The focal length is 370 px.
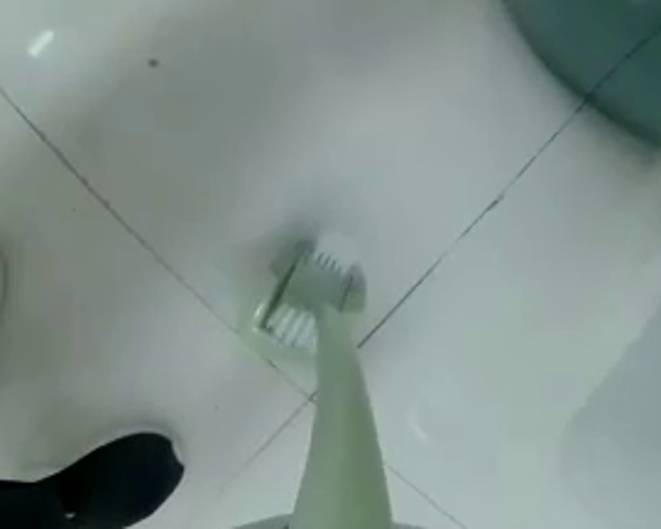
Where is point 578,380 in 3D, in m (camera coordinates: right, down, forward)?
(0.386, 0.169, 0.488)

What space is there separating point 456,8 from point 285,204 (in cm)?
40.8

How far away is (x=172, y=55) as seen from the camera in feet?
1.65

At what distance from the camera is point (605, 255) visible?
19.81 inches

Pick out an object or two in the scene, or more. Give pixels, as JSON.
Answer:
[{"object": "cleaning brush", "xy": [331, 461]}]

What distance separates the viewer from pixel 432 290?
49.2 centimetres

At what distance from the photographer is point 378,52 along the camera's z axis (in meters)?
0.51

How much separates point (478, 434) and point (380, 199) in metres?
0.36

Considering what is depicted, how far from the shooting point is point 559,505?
47.2 centimetres

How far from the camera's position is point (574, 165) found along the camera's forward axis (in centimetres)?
51.1

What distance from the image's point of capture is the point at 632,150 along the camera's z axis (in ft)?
1.68

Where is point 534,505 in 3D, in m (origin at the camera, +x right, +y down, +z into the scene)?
(0.334, 0.379, 0.471)

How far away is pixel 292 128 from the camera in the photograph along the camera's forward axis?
19.69 inches

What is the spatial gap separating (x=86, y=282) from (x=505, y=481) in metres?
0.69

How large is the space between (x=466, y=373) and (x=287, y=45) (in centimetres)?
52.9
